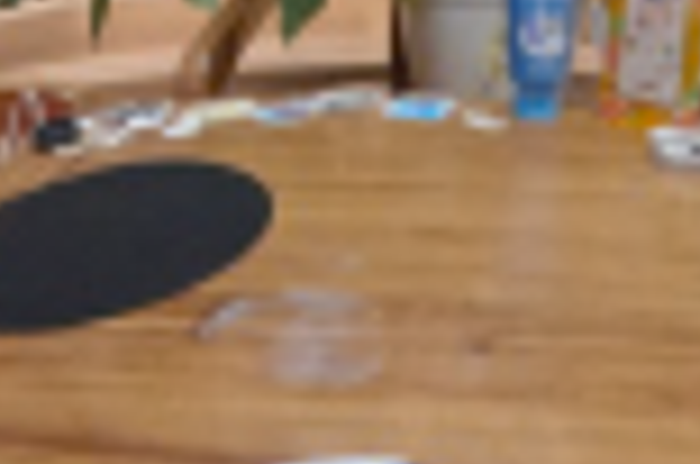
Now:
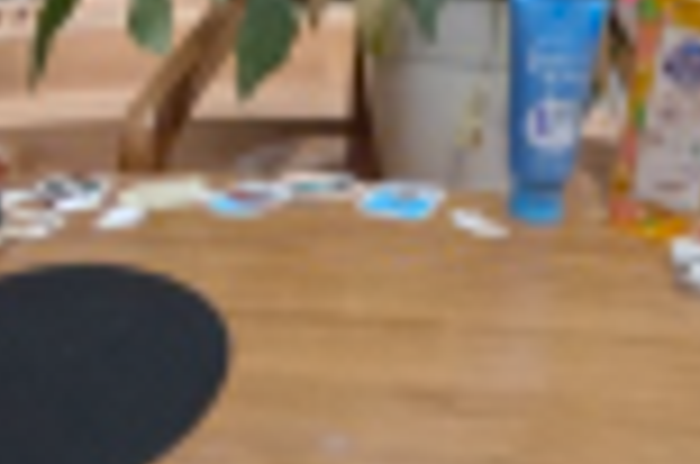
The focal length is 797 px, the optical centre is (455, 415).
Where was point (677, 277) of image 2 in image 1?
[652, 154]
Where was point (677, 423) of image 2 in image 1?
[633, 249]
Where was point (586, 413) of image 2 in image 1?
[556, 242]
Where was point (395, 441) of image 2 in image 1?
[399, 259]
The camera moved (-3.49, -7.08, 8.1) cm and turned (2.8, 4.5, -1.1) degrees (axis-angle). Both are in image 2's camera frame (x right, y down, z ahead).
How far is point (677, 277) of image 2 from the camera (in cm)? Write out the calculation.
Match in image 1: (652, 154)
Lens distortion: too large to triangulate
Estimated depth ~ 47.4 cm
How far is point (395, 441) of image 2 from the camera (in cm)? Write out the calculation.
Match in image 1: (399, 259)
Lens distortion: small
Corrected for the turn = (399, 259) rotated by (-2.8, -4.5, 1.1) degrees = (339, 296)
Shift in y = 296 - 441 = -145 px
Pixels from centre = 296 - 415 = -119 px
Depth = (focal length * move down - pixels from centre * move ahead) / shift = (797 * (-7.08) - (-119) * 8.1) / (-145) = (-5642.76 - (-963.9)) / (-145) = -4678.86 / (-145) = 32.3 cm
